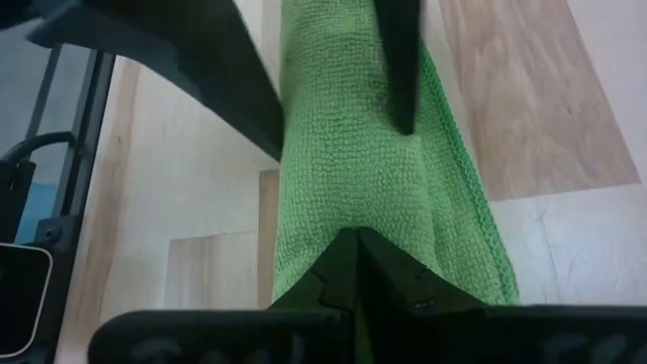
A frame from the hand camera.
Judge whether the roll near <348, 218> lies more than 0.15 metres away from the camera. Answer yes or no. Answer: no
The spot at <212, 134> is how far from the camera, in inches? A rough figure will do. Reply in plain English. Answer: Seen from the camera, the spot at <212, 134> lies at a depth of 6 inches.
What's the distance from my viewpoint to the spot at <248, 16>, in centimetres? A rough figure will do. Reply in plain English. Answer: Seen from the camera, the spot at <248, 16> lies at a depth of 17 centimetres.
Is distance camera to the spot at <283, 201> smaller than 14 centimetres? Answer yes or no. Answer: yes
